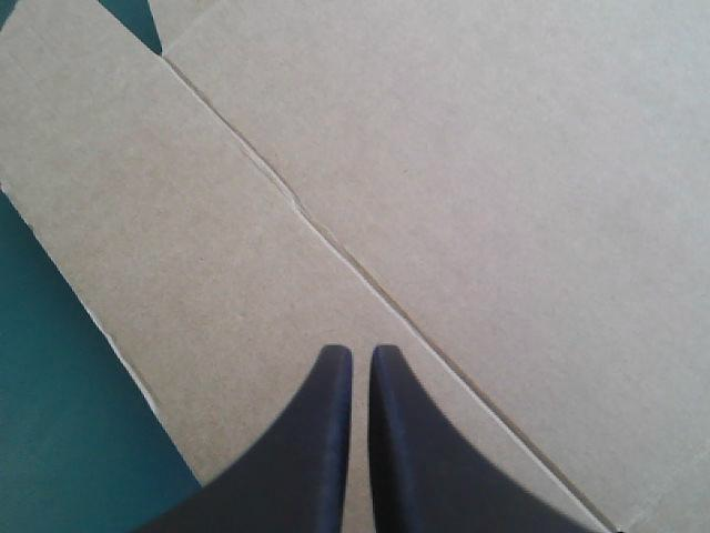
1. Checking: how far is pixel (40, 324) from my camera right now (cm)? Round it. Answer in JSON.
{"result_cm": 26}
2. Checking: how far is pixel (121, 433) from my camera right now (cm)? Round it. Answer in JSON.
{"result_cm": 24}
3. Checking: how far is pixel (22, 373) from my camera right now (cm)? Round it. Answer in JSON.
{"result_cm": 25}
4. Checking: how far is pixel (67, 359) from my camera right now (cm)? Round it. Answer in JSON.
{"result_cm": 25}
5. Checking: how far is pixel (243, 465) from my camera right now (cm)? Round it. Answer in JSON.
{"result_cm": 7}
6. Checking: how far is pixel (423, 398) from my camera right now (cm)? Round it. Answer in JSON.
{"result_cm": 9}
